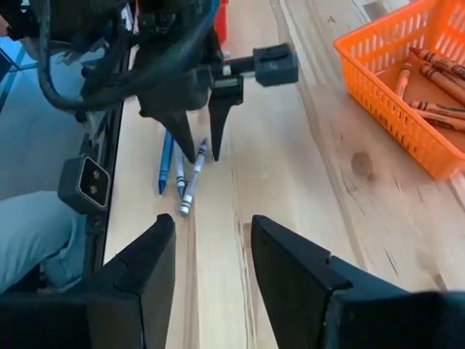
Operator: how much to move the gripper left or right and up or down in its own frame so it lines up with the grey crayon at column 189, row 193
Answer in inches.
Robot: 0.4 inches left, then 2.8 inches down
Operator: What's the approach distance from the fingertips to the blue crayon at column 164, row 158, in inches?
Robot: 9.1 inches
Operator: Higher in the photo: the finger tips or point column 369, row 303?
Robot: the finger tips
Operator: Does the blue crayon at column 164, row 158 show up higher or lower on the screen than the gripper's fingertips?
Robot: higher
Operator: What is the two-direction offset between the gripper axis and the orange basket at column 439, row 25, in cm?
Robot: 22.3 centimetres right, then 8.4 centimetres up
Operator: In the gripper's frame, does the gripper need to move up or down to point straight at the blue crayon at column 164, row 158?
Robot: down
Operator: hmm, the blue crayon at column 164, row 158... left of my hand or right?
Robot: left
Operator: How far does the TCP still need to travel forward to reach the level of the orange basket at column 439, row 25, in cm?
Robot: 22.4 centimetres
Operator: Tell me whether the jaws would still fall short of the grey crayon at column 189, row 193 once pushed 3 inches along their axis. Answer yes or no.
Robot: yes
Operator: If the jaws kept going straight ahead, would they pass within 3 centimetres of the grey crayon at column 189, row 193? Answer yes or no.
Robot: no
